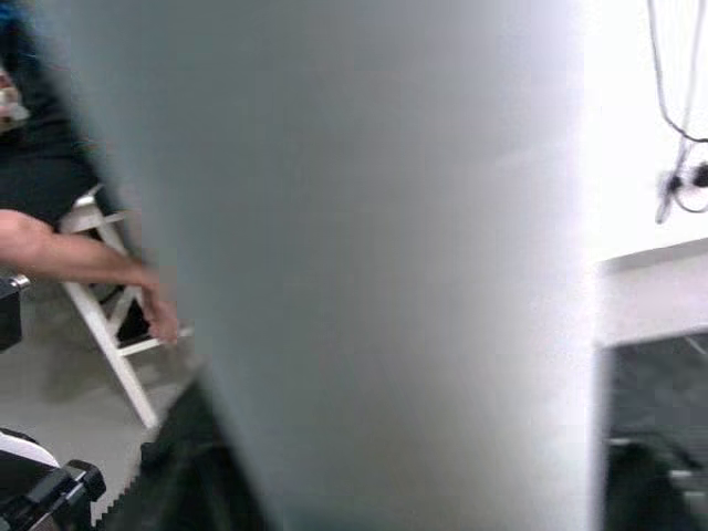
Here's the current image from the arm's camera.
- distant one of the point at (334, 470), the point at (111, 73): the point at (334, 470)
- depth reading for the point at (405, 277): 45 millimetres
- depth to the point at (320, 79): 40 millimetres
